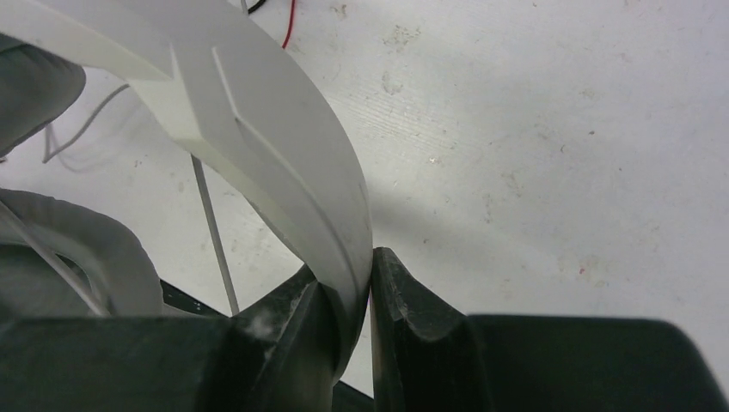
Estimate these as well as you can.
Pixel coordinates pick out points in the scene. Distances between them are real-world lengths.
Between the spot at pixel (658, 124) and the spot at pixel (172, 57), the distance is 406 millimetres.
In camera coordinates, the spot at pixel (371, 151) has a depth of 381 millimetres.
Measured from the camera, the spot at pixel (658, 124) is 337 millimetres away.
